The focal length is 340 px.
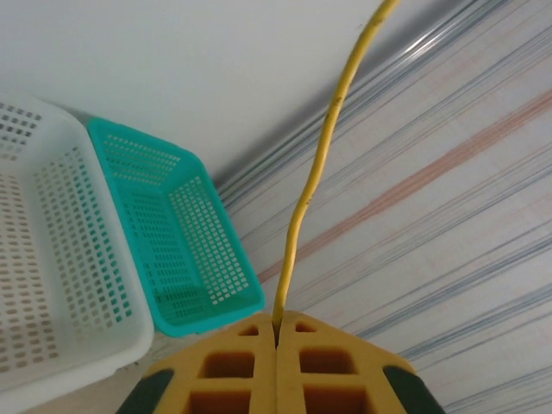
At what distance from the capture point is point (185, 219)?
0.688m

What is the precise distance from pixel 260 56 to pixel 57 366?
581 mm

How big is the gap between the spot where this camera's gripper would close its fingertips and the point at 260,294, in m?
0.528

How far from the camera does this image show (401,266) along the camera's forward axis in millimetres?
721

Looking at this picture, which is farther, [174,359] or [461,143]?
[461,143]

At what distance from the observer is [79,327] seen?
1.279 ft

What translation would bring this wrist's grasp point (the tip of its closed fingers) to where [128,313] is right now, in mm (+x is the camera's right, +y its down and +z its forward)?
(-165, 90, 288)

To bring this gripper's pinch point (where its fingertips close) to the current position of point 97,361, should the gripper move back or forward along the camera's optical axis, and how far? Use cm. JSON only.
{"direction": "forward", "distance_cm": 21.1}

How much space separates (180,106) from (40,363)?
448 mm

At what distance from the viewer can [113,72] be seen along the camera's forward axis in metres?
0.522

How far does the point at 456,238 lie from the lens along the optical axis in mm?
681

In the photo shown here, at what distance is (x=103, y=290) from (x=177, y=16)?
37.6 cm

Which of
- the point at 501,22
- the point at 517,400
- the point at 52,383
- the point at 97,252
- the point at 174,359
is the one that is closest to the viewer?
the point at 174,359

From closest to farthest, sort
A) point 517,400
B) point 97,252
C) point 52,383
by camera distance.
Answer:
1. point 52,383
2. point 97,252
3. point 517,400

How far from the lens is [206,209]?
0.679 metres

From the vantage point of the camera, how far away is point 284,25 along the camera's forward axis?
609mm

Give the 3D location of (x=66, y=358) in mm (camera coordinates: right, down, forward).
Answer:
(-231, 173, 374)

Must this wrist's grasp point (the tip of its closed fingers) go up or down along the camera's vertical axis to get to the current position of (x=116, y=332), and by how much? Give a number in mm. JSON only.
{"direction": "down", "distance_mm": 109}

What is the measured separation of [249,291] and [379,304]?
12.02 inches

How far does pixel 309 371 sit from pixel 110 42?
0.542 m

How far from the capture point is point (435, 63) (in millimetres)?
743

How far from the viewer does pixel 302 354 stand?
7.0 cm

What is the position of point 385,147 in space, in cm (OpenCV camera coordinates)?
(25.9, -13.1, 77.1)

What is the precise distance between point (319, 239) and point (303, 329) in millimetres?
740

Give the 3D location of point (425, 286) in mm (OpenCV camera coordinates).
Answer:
(318, 170, 694)

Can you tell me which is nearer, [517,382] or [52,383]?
[52,383]

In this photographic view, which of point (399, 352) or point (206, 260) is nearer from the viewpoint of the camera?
point (206, 260)
